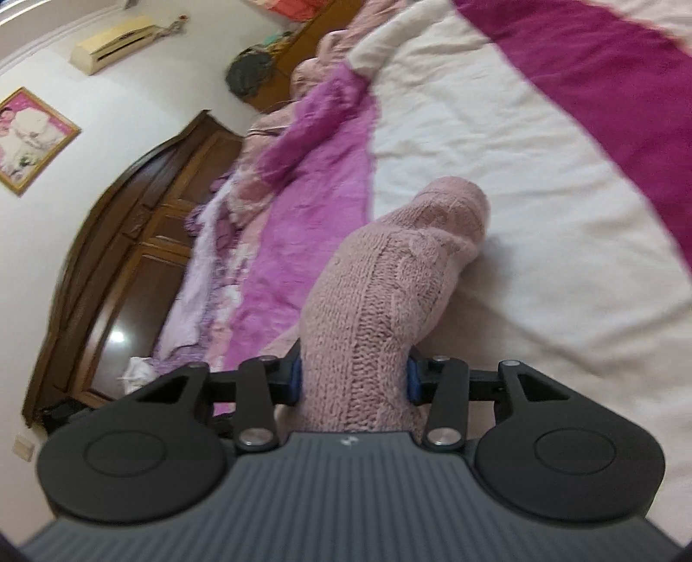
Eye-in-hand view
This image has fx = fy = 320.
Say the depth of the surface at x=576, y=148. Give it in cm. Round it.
22 cm
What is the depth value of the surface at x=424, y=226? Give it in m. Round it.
0.17 m
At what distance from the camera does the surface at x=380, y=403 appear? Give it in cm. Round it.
10 cm
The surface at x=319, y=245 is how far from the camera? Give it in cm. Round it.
52 cm
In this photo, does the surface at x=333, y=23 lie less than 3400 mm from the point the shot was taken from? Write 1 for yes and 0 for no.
1
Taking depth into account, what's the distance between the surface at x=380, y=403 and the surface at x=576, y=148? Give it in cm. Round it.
28 cm
